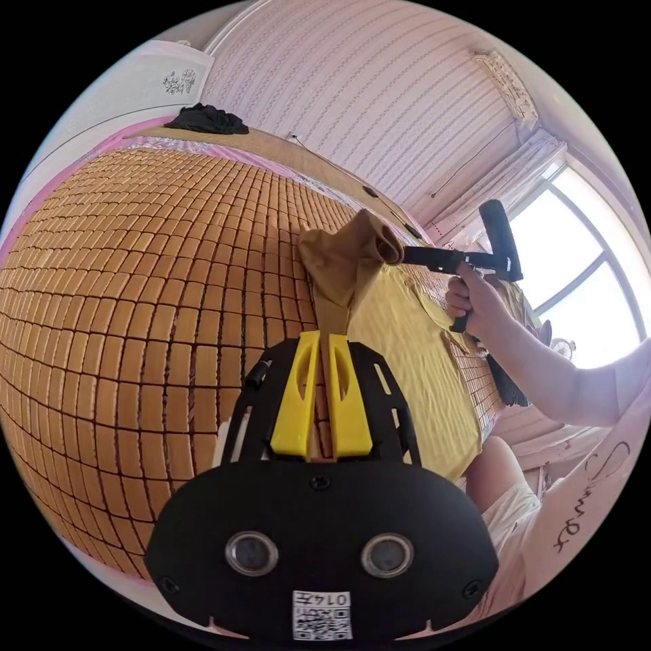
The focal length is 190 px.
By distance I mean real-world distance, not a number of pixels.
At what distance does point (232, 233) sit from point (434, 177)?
209.6cm

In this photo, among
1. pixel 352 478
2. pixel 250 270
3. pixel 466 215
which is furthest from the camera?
pixel 466 215

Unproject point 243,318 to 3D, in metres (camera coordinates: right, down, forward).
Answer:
(-0.088, -0.014, 0.187)

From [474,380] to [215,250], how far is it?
707mm

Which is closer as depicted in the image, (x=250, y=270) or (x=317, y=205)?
(x=250, y=270)

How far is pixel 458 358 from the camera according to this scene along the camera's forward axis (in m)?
0.467

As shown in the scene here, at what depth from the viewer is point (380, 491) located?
42mm

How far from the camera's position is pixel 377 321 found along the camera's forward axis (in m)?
0.320

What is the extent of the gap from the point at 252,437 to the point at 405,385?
269 millimetres

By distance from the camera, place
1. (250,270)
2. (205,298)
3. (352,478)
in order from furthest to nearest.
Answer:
1. (250,270)
2. (205,298)
3. (352,478)

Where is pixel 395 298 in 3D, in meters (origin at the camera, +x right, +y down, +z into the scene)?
(0.151, -0.076, 0.408)

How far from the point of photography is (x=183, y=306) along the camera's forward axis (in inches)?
6.10

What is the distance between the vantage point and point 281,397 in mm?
76

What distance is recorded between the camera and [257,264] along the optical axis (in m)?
0.235

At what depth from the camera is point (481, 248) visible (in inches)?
57.12

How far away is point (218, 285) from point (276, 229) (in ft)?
0.542

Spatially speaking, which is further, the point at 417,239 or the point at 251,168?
the point at 417,239

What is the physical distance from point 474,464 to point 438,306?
0.510 meters

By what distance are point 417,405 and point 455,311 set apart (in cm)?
15.6

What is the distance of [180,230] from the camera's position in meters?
0.190

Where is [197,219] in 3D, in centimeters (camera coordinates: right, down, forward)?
(-19.2, -16.5, 21.3)

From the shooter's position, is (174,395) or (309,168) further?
(309,168)

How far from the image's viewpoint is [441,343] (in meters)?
0.439
